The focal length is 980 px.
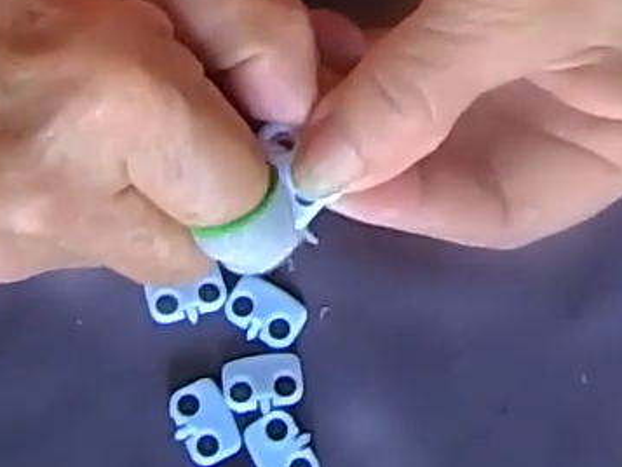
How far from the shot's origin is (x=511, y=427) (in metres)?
0.225

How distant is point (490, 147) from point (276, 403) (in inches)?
2.95

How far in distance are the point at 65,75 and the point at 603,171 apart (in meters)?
0.108

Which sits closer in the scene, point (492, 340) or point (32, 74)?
point (32, 74)

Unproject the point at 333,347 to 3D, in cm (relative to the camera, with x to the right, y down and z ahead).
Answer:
(0.5, 2.7, 22.9)

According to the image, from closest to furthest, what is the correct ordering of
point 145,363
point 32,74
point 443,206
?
point 32,74 < point 443,206 < point 145,363

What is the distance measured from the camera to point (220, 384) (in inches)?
8.90

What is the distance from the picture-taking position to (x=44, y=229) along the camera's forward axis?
0.167m

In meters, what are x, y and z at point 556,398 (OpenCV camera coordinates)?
(0.056, 0.038, 0.227)

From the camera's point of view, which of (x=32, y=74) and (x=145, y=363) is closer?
(x=32, y=74)

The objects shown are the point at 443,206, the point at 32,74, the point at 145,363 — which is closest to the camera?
the point at 32,74

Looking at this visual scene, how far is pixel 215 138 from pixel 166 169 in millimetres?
11

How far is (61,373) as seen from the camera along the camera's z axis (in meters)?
0.225

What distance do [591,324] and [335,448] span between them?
66mm

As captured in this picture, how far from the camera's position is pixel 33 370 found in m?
0.225

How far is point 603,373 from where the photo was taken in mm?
227

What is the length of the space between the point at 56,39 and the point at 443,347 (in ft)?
0.381

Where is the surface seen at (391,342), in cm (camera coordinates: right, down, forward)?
(1.9, 2.6, 23.0)

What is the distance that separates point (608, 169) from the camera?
0.199 m

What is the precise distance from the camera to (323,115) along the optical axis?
197mm

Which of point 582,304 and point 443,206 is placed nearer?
point 443,206

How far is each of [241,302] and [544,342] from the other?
7.1cm

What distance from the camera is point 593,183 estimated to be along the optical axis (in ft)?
0.658
